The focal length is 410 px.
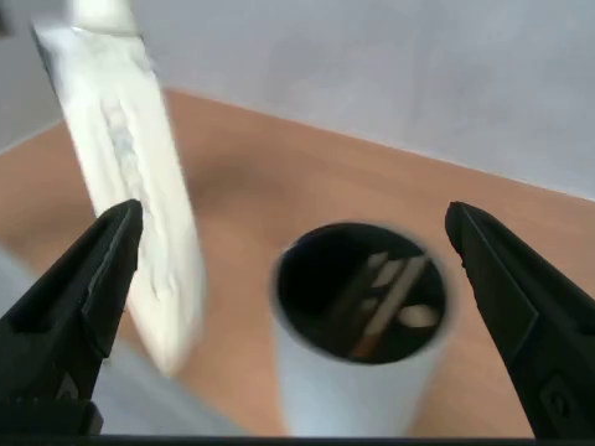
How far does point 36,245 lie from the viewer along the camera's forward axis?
0.673 meters

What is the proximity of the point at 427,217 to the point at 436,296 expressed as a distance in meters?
0.373

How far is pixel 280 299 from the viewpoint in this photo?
0.334m

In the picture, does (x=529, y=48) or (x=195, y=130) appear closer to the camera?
(x=529, y=48)

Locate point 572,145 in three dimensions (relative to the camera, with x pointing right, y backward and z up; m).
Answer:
(0.424, -0.653, 0.120)

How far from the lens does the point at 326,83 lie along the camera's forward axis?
808 mm

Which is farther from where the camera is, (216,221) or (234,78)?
(234,78)

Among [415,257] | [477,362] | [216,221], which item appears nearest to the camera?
[415,257]

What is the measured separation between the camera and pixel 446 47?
65.8cm

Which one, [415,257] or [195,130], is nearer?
[415,257]

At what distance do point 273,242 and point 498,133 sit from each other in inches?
16.53

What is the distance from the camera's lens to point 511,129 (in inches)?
26.94

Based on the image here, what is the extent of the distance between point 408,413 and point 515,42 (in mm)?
538

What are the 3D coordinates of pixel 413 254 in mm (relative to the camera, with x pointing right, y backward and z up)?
(101, -362, -28)

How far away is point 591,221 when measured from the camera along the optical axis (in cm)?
66.7

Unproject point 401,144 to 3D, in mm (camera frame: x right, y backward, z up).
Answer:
(201, -807, 154)

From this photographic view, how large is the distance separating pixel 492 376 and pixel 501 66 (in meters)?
0.453

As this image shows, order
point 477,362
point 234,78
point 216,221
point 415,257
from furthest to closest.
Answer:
point 234,78
point 216,221
point 477,362
point 415,257

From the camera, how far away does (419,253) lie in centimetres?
36.1

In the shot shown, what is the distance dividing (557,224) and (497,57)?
0.277 m

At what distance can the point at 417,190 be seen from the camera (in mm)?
746

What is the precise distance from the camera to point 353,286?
35.0 cm

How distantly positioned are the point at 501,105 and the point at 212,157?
21.51 inches
